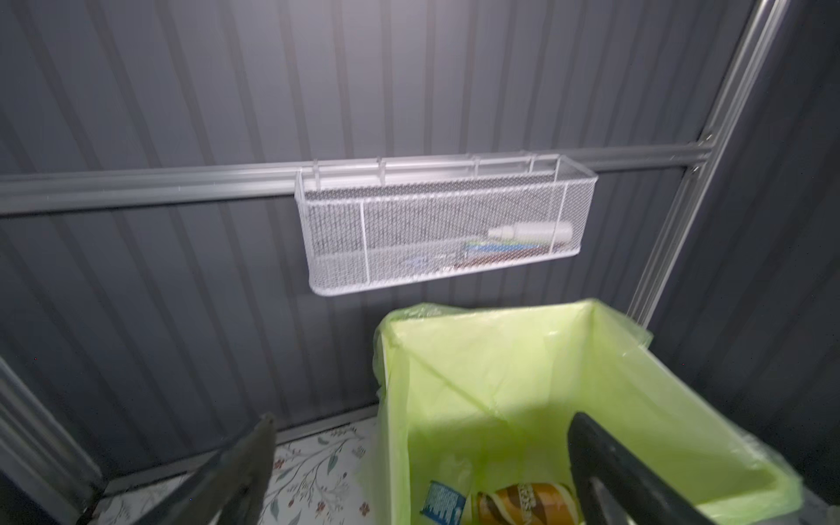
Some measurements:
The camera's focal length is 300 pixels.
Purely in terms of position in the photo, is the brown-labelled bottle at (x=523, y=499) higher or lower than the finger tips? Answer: Lower
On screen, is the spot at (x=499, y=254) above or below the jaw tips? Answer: Above
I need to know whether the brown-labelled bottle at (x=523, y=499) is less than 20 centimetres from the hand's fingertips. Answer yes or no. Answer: No
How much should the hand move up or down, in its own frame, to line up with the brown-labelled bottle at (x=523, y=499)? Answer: 38.5 centimetres down
